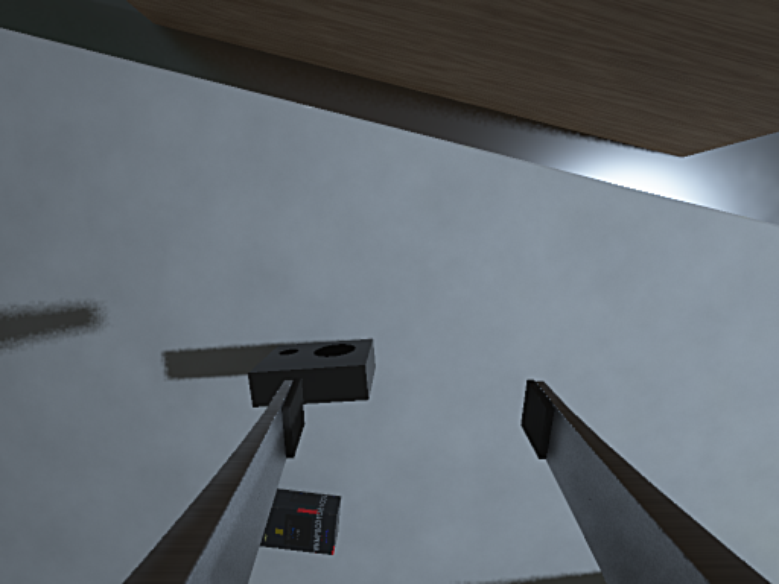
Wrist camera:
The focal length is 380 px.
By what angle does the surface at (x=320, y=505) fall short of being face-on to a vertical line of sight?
88 deg

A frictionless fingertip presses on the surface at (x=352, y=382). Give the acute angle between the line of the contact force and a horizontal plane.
90 deg

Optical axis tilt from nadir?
9 deg

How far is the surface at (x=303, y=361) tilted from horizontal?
90 deg

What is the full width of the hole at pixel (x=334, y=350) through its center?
32 millimeters

